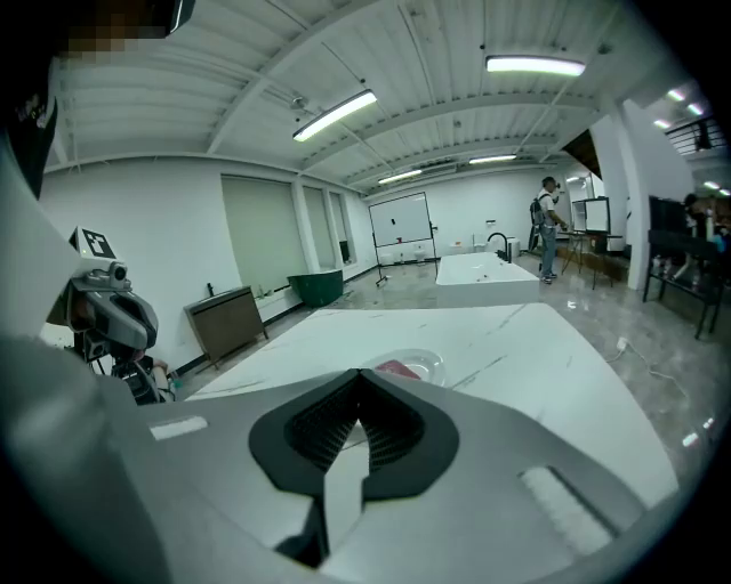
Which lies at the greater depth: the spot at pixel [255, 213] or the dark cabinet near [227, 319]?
The spot at pixel [255, 213], by depth.
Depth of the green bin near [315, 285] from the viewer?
That's 3.14 meters.
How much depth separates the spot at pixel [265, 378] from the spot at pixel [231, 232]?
Around 2.07 meters, I think.
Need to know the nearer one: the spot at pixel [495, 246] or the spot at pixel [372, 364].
Closer: the spot at pixel [372, 364]
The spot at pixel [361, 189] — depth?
Close to 5.07 meters.
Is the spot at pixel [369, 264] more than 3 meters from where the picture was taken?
yes
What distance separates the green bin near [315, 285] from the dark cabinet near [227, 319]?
About 1.63 meters, straight-line.
